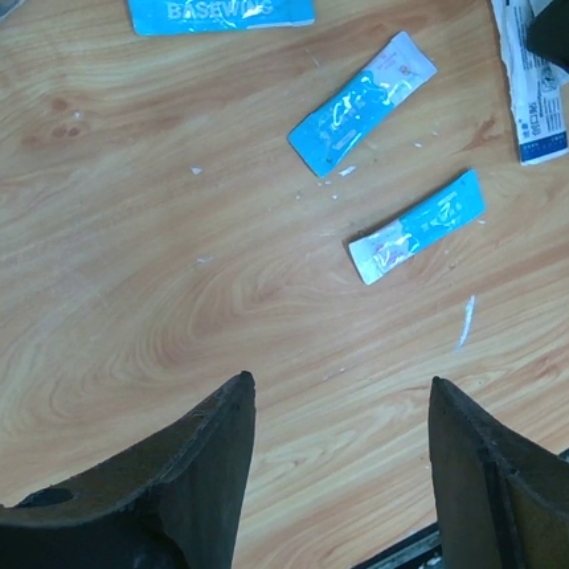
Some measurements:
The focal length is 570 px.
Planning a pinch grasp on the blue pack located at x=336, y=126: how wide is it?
2.2cm

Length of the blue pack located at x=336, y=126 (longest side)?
7.5cm

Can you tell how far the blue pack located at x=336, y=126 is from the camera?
26.2cm

